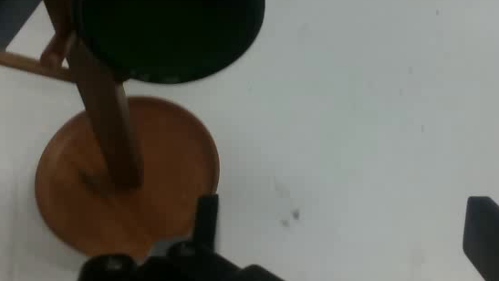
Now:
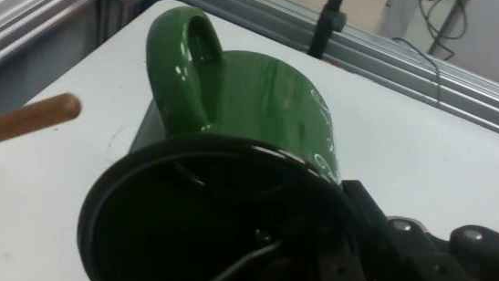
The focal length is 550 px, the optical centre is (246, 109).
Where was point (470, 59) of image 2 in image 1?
out of view
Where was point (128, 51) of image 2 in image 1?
out of view
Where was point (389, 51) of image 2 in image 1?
out of view
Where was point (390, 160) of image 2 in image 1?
out of view
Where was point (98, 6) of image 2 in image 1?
out of view
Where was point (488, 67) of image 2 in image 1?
out of view
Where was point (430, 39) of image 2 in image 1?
out of view
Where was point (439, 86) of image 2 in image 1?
out of view
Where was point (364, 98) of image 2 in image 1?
out of view
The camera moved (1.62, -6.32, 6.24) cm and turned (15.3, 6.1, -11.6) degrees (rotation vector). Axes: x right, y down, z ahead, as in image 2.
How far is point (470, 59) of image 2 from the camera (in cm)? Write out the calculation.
Match in image 1: out of view, so can't triangulate
Depth by eye ≈ 113.6 cm
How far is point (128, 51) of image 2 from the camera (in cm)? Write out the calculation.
Match in image 1: out of view, so can't triangulate
Depth by eye ≈ 73.1 cm
